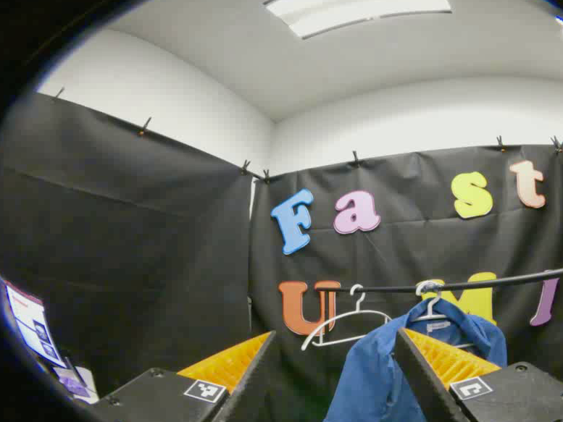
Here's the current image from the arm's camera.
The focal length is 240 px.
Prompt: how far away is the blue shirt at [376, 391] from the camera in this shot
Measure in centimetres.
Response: approx. 31.0 cm

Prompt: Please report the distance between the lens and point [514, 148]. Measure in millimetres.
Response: approx. 694 mm

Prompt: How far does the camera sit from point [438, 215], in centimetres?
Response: approx. 80.7 cm

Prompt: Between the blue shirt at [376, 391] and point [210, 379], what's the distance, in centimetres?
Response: approx. 46.0 cm

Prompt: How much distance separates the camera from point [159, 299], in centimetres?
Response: approx. 76.3 cm

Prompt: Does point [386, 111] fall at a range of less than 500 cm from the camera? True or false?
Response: true

